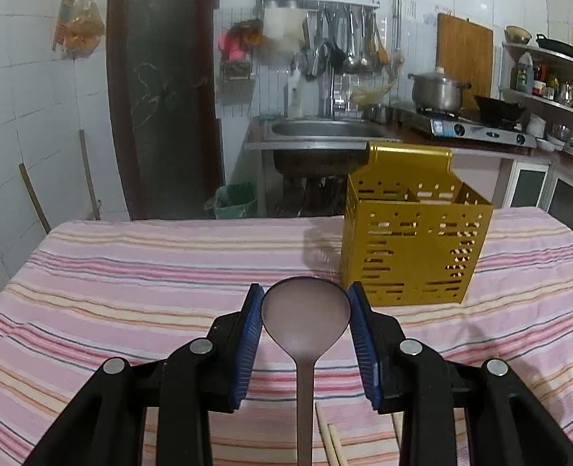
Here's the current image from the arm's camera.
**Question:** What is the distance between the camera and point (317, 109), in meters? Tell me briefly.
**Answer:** Depth: 1.365 meters.

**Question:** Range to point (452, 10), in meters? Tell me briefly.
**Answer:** Approximately 1.133 meters.

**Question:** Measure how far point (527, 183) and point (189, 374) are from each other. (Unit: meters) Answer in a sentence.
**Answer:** It's about 1.635 meters.

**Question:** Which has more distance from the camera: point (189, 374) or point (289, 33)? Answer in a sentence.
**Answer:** Point (289, 33) is more distant.

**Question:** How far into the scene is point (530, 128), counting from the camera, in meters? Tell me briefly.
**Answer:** About 1.355 meters from the camera.

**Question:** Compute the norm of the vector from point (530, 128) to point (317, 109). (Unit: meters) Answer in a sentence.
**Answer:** It's about 1.454 meters.

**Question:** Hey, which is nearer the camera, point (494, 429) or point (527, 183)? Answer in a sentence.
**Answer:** That would be point (494, 429).

